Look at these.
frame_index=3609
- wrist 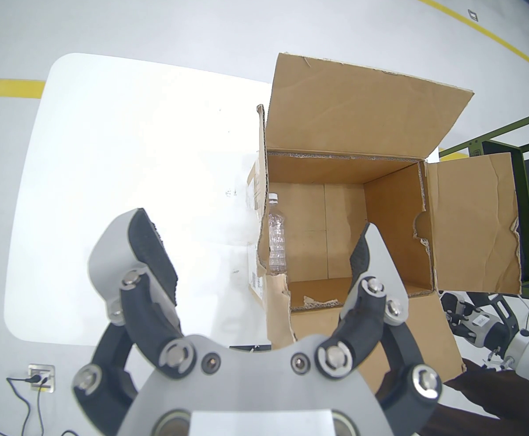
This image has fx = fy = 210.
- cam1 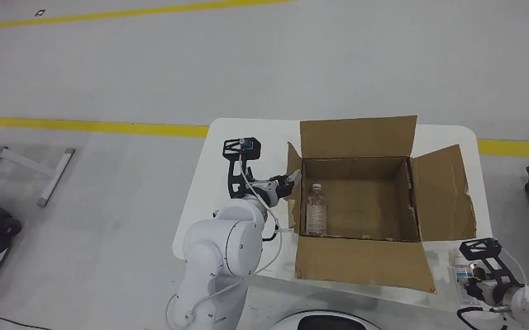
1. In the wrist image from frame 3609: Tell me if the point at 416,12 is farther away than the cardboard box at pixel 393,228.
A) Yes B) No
A)
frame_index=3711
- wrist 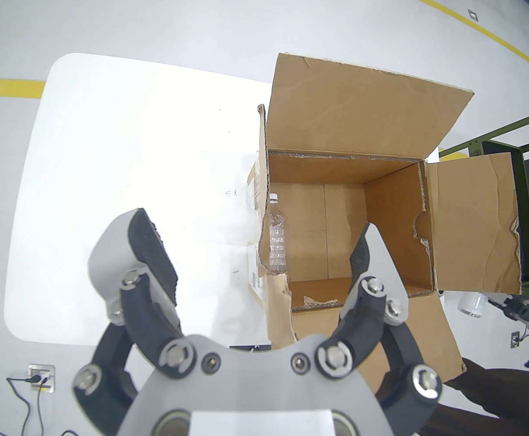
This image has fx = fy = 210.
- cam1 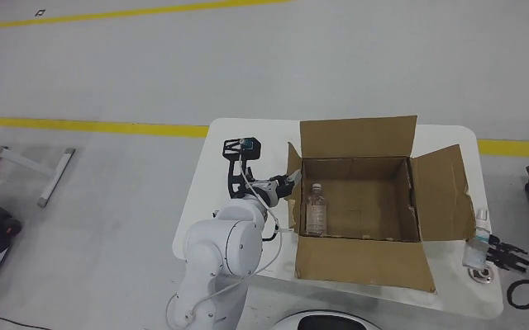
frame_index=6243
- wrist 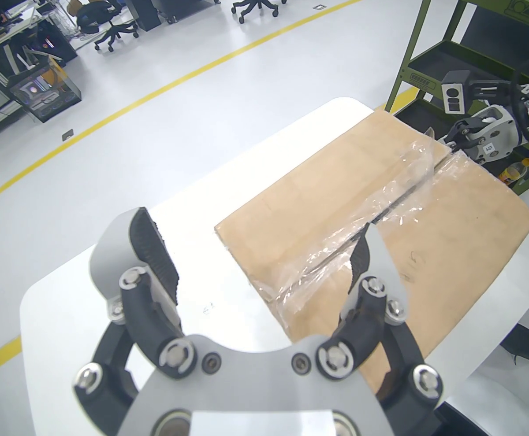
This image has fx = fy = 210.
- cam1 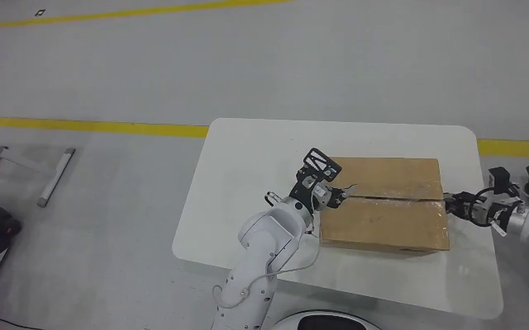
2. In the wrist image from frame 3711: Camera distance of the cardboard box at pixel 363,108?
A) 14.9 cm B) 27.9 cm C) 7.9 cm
B)
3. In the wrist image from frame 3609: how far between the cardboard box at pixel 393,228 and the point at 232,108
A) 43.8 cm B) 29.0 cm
A)
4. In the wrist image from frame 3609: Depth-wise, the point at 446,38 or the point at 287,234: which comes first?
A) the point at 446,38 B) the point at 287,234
B)
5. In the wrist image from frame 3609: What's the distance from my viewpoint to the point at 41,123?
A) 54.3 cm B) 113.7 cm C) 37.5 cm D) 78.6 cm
C)
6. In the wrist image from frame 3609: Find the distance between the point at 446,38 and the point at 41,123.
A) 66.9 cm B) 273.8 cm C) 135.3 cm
B)
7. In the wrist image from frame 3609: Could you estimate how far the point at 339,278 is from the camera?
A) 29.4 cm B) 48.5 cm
B)
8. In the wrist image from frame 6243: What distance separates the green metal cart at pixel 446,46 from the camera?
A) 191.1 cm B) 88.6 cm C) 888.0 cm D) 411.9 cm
B)
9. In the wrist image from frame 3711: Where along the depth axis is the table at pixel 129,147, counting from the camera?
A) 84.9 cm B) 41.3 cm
B)
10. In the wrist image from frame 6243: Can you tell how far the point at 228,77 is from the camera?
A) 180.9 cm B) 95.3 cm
A)
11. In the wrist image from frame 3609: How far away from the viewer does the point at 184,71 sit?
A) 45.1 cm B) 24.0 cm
A)
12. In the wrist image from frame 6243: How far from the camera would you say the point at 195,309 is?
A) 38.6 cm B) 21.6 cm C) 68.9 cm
A)
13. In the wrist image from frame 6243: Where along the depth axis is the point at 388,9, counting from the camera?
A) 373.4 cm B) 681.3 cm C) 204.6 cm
C)
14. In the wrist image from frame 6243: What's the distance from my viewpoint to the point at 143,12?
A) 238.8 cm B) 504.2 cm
A)
